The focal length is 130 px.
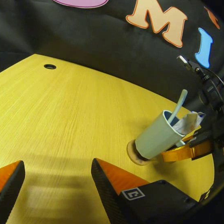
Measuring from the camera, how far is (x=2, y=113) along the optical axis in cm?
20.7

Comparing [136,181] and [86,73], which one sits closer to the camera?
[136,181]

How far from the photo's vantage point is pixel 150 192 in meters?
0.080

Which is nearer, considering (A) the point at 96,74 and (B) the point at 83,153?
(B) the point at 83,153

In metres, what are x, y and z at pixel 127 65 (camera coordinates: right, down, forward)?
(0.091, -0.253, 0.607)

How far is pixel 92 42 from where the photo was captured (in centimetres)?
49.8

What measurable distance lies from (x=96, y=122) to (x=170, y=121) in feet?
0.605

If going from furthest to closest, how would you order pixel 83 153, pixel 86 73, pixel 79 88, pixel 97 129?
pixel 86 73, pixel 79 88, pixel 97 129, pixel 83 153

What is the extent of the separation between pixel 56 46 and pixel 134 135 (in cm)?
51.6

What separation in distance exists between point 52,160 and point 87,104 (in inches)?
8.55

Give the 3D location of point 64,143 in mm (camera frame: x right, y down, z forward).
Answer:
(-92, 73, 240)

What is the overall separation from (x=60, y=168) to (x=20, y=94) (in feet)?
0.792

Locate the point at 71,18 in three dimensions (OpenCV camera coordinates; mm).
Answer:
(-114, -441, 391)

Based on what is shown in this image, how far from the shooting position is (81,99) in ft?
1.248

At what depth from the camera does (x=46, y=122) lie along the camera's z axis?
25.5cm

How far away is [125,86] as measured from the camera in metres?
0.615

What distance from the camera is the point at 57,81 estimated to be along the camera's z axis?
1.304ft

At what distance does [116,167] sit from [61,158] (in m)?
0.129

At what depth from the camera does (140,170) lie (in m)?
0.284

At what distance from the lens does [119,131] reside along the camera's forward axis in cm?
35.3

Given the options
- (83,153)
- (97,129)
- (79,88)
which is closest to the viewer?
(83,153)

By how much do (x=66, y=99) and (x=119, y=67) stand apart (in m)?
0.374

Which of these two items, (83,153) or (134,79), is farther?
(134,79)
